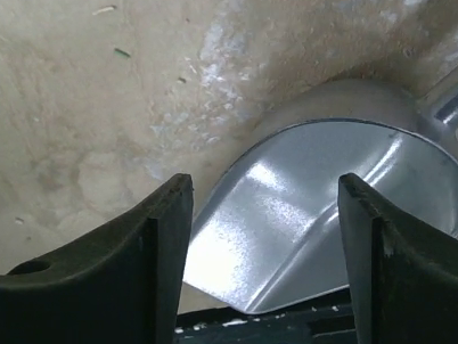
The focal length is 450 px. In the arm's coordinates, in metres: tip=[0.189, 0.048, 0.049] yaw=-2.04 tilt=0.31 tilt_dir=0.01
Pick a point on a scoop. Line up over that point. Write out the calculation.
Scoop: pixel (264, 253)
Going straight down, the gripper lands at: (272, 148)
Gap right in the picture ~ -0.003 m
Gap up in the picture ~ -0.058 m
Picture right, in the arm's axes = (cos(yaw), sin(yaw)) = (cos(-2.04), sin(-2.04)) = (-0.452, -0.892)
Picture up, in the arm's axes = (-sin(yaw), cos(yaw)) = (0.892, -0.452)
Move = gap right * picture right + gap up * picture up = -0.003 * (-0.452, -0.892) + (-0.058) * (0.892, -0.452) = (-0.050, 0.029) m
Target = tip + move = (0.189, 0.048) + (-0.050, 0.029) = (0.139, 0.077) m
Distance to move = sqrt((-0.050)**2 + 0.029**2) = 0.058 m
Lined up before moving (within 0.02 m)? 0.058 >= 0.02, so no
